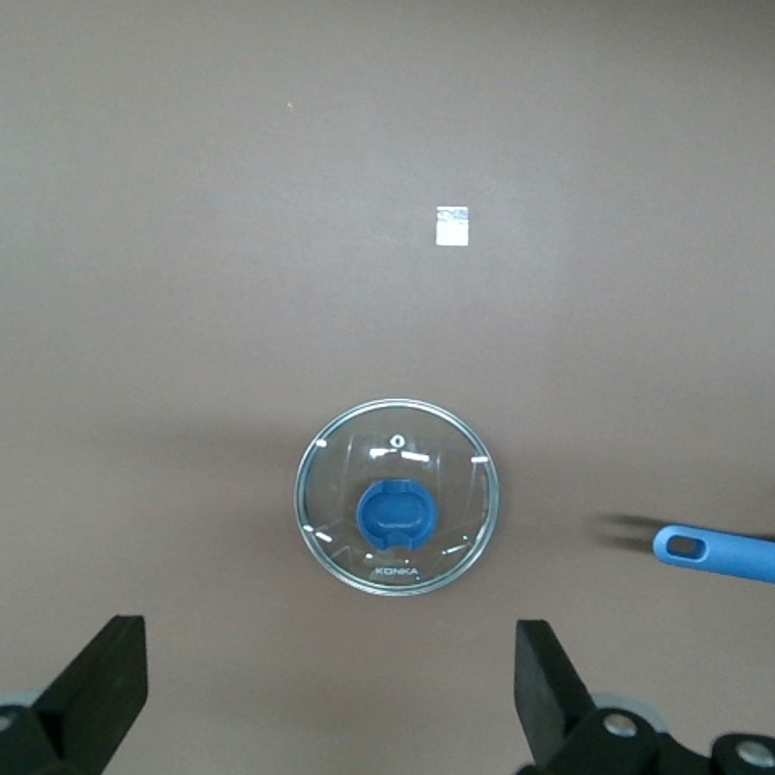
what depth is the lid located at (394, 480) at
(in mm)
491 mm
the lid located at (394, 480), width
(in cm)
16.9 cm
